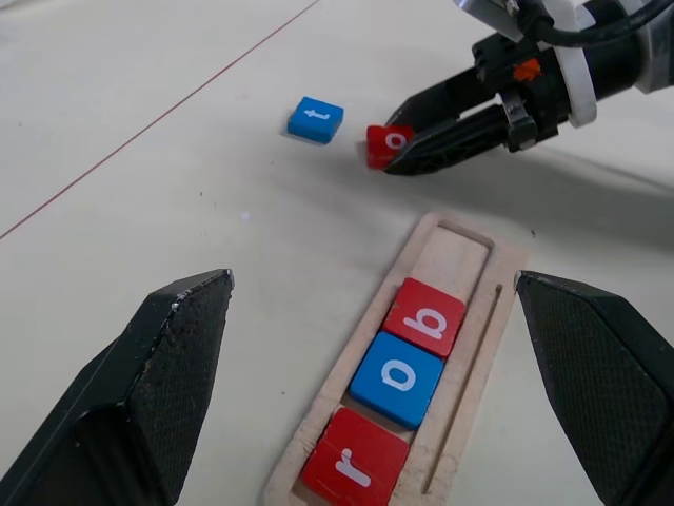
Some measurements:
* **the blue block at (396,378) real width (mm):** 31
* **the blue block at (396,378) distance from lens (mm):** 170
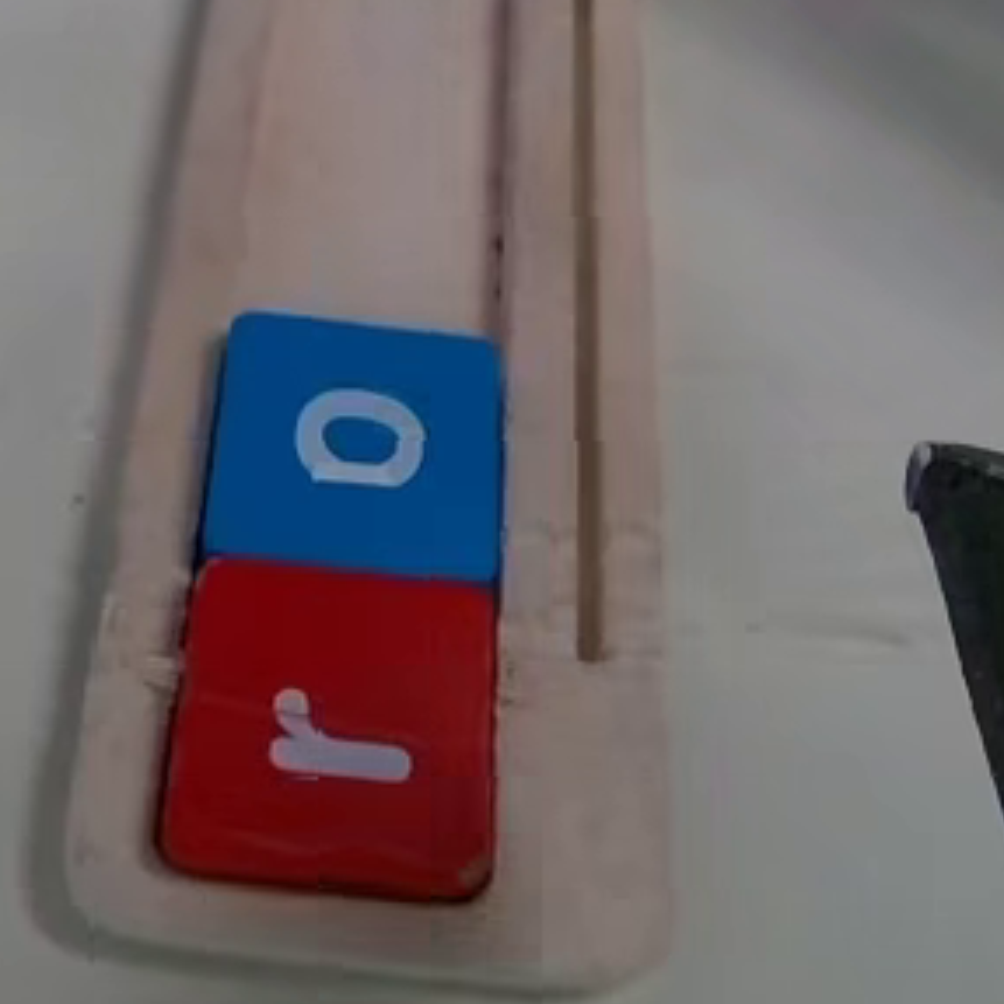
* **the wooden tray distance from lens (mm):** 181
